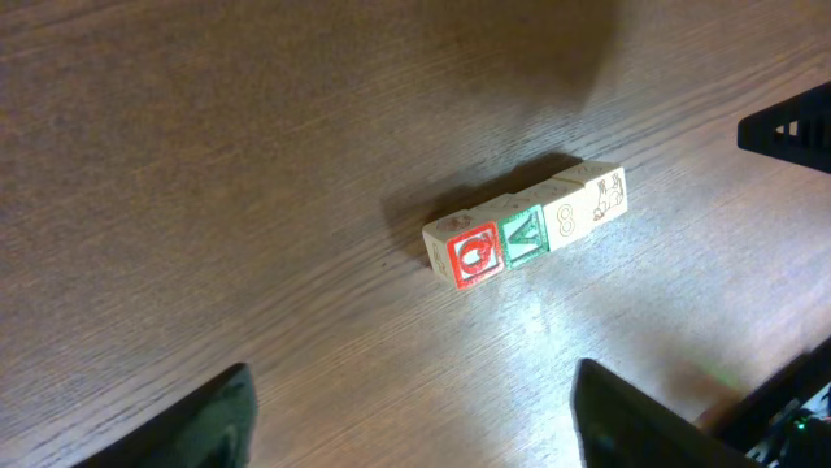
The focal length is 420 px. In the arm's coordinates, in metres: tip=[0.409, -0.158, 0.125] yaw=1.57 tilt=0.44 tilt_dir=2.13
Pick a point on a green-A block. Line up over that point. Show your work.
Green-A block: pixel (523, 234)
Spot straight below the gripper: (318, 243)
Offset right in the image ≈ 0.106 m
Offset up in the image ≈ 0.003 m
Image right, in the arm's axes = (cos(yaw), sin(yaw)) = (cos(1.57), sin(1.57)) = (0.001, 1.000)
Image up, in the arm's axes = (-sin(yaw), cos(yaw)) = (-1.000, 0.001)
Move = offset right × image right + offset up × image up = 0.106 × (0.001, 1.000) + 0.003 × (-1.000, 0.001) = (-0.003, 0.106) m
Target = tip + move = (0.409, -0.158) + (-0.003, 0.106) = (0.406, -0.052) m
Length of the move = √((-0.003)² + 0.106²) = 0.106 m
Lined up before moving (within 0.02 m)? 0.106 ≥ 0.02, so no
